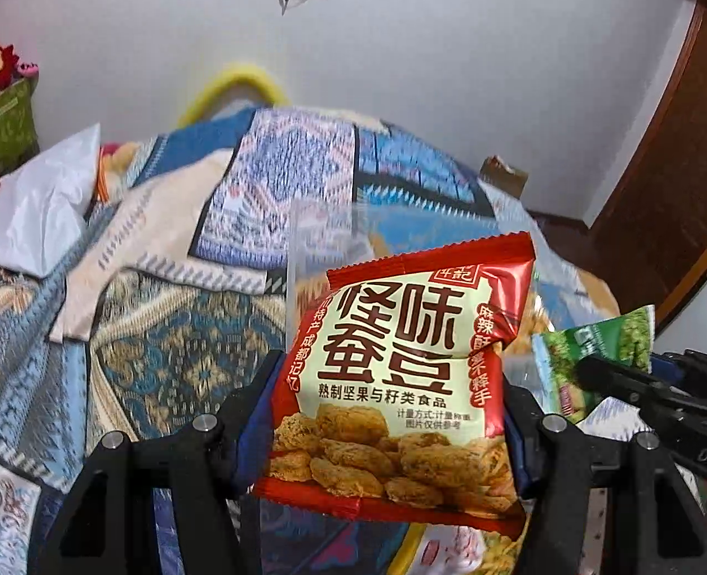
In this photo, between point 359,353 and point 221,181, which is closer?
point 359,353

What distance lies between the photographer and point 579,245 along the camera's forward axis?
5.890 feet

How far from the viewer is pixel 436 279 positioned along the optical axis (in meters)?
0.102

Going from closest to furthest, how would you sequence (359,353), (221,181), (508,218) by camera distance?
(359,353)
(221,181)
(508,218)

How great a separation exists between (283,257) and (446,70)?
4.004 feet

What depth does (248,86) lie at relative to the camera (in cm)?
106.2

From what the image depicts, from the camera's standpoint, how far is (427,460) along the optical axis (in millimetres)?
75

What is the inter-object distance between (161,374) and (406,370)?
0.767ft

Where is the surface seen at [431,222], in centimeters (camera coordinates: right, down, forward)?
(9.6, -8.0, 40.9)

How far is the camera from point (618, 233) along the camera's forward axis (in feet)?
5.282

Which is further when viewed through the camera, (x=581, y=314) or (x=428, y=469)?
(x=581, y=314)

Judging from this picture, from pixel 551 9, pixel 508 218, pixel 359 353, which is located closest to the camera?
pixel 359 353

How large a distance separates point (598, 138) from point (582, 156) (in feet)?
0.531

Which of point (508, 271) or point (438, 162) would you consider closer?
point (508, 271)

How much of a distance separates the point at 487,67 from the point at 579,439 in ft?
4.944

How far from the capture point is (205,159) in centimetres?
40.0

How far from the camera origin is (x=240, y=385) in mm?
241

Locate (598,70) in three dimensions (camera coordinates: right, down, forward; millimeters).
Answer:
(1212, -1085, 1106)

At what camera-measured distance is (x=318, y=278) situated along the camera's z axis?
240 mm

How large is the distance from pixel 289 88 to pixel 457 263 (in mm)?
1274

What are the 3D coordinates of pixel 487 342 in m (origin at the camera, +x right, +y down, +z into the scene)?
(0.036, 0.015, 0.088)

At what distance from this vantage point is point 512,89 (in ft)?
3.947

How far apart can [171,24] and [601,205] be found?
2488mm
